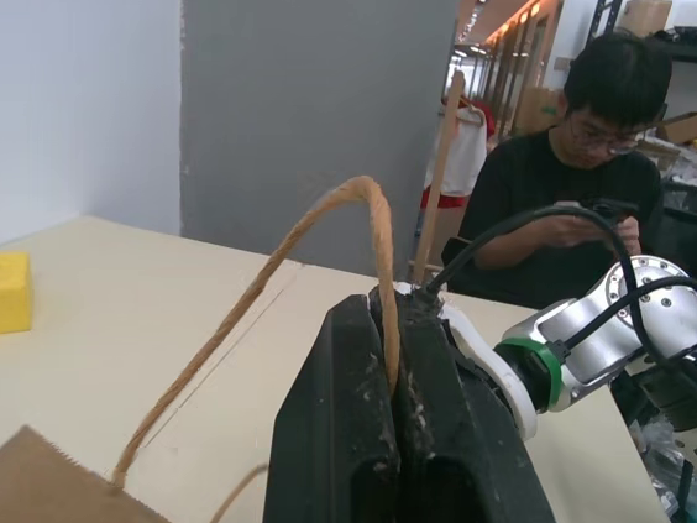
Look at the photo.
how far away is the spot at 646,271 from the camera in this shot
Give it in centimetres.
29.8 cm.
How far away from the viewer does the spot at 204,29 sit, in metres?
0.898 m or so.
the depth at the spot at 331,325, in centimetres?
I'd estimate 7.4 cm.
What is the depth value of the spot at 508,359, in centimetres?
28.5 cm from the camera.
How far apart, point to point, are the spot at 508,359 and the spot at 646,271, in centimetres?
10.2 cm or so.
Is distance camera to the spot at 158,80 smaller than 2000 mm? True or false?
true
